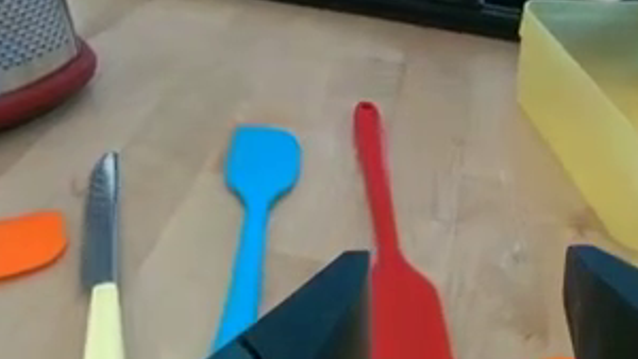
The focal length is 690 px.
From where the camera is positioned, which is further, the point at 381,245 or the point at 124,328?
the point at 381,245

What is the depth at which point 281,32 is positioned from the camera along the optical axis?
1.723 feet

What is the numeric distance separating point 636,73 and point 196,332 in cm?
38.6

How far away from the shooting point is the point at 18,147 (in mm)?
394

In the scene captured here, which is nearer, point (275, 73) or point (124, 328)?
point (124, 328)

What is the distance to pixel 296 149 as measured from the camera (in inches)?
15.81

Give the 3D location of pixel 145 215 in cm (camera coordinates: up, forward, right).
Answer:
(-1.7, 35.5, -8.5)

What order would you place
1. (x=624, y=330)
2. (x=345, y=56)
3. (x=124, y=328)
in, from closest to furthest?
1. (x=624, y=330)
2. (x=124, y=328)
3. (x=345, y=56)

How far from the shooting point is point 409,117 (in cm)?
44.2

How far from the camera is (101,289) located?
1.008 ft

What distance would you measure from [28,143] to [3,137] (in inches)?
0.59

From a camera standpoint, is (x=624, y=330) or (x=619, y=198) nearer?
(x=624, y=330)

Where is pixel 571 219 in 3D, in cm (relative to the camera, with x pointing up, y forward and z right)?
(-2.2, 36.9, 14.0)

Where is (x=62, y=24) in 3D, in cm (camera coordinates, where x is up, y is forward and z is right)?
(9.0, 40.9, -14.6)

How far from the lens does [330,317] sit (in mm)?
81

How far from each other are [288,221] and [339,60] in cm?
17.9

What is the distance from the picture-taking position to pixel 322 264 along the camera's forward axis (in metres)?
0.33

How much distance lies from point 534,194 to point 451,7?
21.9 cm

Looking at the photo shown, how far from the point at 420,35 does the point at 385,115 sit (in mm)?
127

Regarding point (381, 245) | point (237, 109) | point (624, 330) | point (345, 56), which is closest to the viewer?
point (624, 330)

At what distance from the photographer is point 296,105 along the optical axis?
0.45 meters

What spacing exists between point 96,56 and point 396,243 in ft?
0.85

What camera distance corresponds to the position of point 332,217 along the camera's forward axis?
1.187 feet
